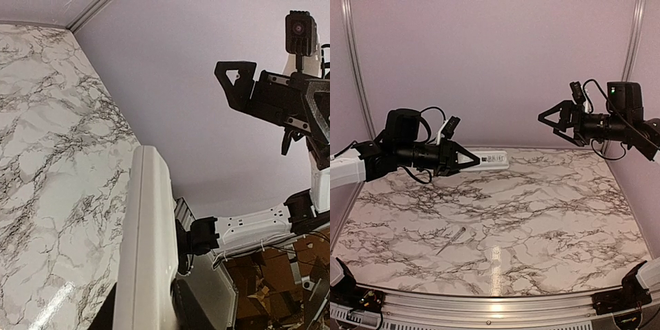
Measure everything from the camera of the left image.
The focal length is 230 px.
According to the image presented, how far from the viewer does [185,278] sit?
0.63 metres

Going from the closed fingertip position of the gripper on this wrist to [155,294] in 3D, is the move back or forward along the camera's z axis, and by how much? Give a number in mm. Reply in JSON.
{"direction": "back", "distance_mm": 30}

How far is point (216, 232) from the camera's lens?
550mm

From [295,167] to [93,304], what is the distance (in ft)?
2.20

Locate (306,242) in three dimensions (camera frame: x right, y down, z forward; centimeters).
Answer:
(152.5, 80.9, 208.4)

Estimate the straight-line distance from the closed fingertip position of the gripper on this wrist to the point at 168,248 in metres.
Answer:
0.02

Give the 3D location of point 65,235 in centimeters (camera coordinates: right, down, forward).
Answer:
(-17.6, 12.6, 37.4)

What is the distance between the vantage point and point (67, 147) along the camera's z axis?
466 millimetres

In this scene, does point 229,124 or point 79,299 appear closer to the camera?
point 79,299

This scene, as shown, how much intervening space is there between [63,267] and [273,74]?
0.43 meters

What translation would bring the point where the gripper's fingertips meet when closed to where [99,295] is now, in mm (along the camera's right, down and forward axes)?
(-114, 189, 282)

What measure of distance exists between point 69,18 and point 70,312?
0.81 m

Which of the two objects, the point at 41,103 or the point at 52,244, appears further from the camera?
the point at 41,103

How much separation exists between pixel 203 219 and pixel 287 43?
456 millimetres

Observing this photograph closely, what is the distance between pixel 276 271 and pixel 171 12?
2.53 meters

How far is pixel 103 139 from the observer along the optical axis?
585 millimetres

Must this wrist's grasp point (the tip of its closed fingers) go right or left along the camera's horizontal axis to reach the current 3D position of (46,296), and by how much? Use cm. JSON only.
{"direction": "left", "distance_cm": 17.7}

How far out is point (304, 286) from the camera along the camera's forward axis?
0.72m

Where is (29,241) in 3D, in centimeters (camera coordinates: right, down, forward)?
(-21.3, 12.2, 31.0)

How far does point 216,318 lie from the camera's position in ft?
2.26

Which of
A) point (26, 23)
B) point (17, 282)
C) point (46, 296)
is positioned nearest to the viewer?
point (17, 282)

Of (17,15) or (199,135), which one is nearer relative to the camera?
(17,15)

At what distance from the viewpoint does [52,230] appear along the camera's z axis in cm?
35.6

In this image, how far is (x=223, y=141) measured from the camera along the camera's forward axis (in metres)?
0.71

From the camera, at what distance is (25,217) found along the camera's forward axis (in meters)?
0.32

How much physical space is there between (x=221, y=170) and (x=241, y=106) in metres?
0.49

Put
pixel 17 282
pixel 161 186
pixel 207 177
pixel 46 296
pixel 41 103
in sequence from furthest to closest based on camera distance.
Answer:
pixel 207 177 > pixel 41 103 > pixel 46 296 > pixel 17 282 > pixel 161 186
